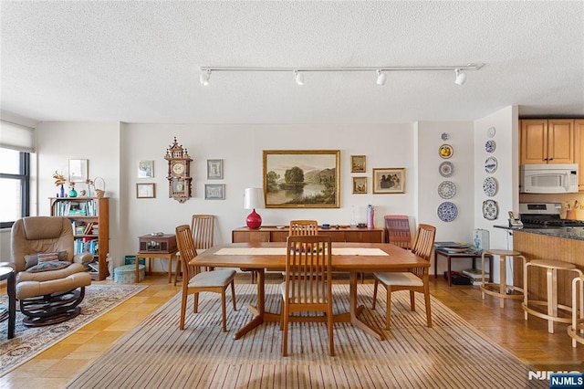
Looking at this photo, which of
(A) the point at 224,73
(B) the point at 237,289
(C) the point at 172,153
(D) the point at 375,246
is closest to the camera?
(A) the point at 224,73

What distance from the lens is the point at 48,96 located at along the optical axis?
3.33m

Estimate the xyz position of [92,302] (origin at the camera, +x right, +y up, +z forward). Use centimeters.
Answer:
(-255, -138, 336)

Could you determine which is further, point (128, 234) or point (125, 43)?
point (128, 234)

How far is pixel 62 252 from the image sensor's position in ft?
11.2

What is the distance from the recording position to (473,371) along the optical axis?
202cm

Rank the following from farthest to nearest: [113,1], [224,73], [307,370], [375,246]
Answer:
[375,246] > [224,73] > [307,370] > [113,1]

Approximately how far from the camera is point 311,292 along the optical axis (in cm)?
224

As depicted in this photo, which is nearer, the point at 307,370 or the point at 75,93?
the point at 307,370

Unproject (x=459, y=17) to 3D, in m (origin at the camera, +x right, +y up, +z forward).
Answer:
(1.19, 1.25, 1.87)

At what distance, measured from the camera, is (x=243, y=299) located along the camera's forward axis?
136 inches

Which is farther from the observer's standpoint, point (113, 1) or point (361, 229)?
point (361, 229)

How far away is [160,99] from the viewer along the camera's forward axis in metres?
3.47

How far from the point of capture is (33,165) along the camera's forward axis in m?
4.45

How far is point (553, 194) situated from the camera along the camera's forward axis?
418cm

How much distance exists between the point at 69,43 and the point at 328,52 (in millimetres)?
2163

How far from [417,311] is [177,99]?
3.99 metres

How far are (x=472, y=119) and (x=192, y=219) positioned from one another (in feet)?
16.7

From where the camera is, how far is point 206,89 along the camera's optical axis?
10.4 ft

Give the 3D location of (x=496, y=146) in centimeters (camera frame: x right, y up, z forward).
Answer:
(313, 73, 402)

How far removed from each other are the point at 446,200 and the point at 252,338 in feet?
12.8

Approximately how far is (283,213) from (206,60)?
281 centimetres

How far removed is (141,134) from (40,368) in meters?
3.58
